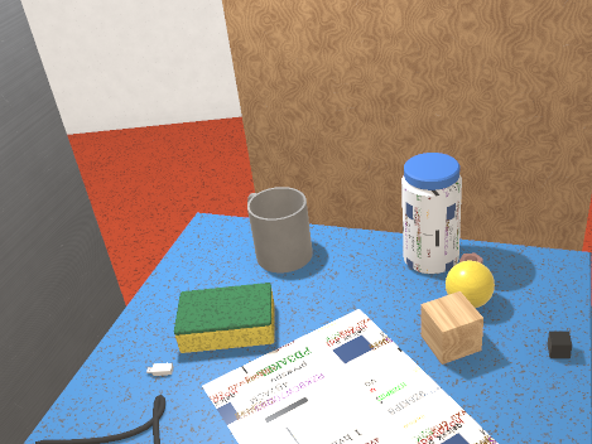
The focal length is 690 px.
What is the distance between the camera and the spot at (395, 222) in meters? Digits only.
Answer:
1.236
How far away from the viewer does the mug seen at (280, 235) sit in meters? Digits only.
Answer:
0.879
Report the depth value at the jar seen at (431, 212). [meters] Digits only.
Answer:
0.817
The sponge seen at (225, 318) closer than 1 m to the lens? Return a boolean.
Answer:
True
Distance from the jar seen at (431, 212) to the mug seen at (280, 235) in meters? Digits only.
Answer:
0.192
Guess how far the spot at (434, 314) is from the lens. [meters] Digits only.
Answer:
0.746
